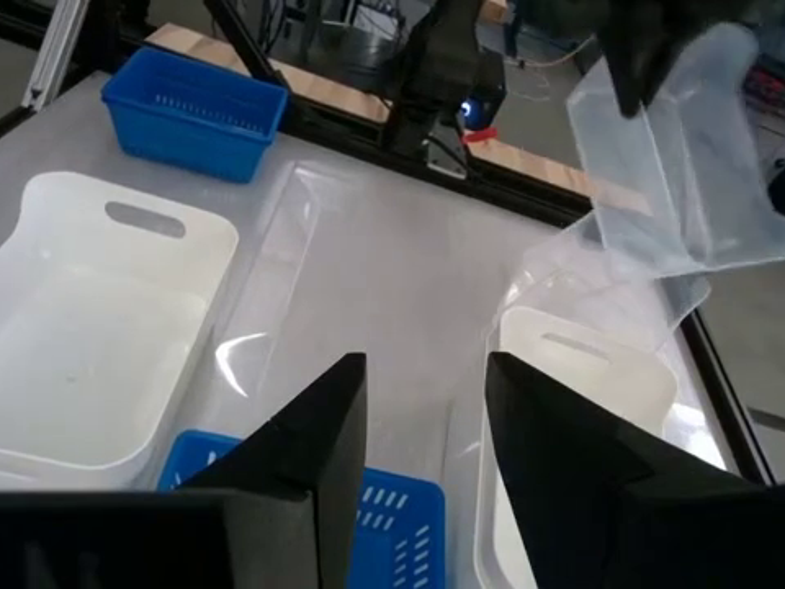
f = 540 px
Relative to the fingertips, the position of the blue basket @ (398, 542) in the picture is lower.
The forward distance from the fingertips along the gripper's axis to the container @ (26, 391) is 18.5 cm.
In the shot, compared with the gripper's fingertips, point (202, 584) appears lower.
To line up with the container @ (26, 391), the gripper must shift left.
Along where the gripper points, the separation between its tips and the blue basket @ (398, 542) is 15.1 cm.
